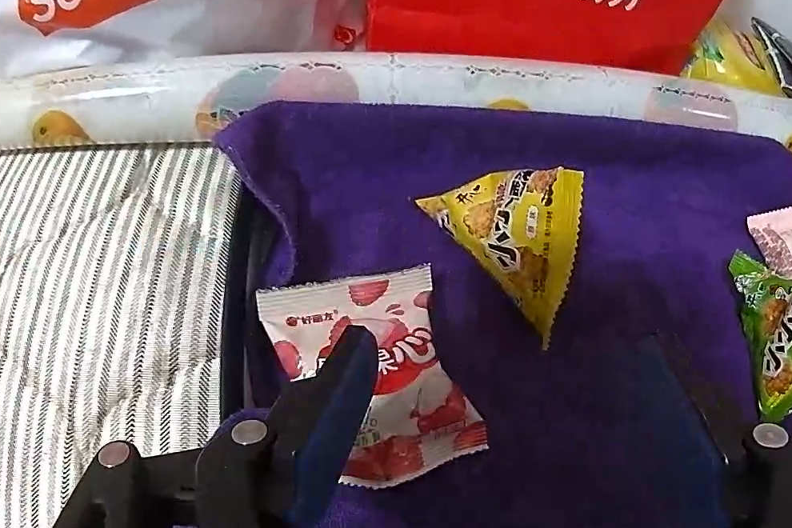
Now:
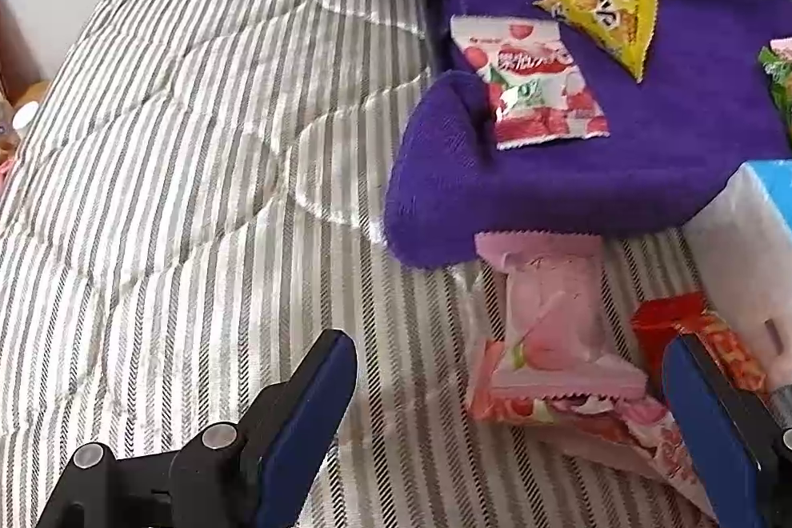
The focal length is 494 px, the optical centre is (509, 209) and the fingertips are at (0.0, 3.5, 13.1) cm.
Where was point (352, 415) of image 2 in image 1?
out of view
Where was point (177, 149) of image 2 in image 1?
out of view
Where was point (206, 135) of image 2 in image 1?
[17, 400]
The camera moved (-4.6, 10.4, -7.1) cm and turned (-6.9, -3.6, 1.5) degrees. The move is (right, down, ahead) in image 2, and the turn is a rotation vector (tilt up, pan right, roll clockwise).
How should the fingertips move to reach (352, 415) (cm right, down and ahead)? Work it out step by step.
In image 1: out of view, so can't triangulate
Depth ~ 14.9 cm
Right of the camera ~ -5.3 cm
Down from the camera ~ 6.9 cm
Offset = (right, down, depth) - fingertips = (-5.3, 6.9, 14.9) - (0.0, 3.5, 13.1) = (-5.3, 3.4, 1.8) cm
Between the fingers? no
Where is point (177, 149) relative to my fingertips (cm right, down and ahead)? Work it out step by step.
In image 1: out of view, so can't triangulate
Depth ~ 19.4 cm
Right of the camera ~ -15.8 cm
Down from the camera ~ -2.9 cm
Offset = (right, down, depth) - fingertips = (-15.8, -2.9, 19.4) - (0.0, 3.5, 13.1) = (-15.8, -6.4, 6.3) cm
Between the fingers? no
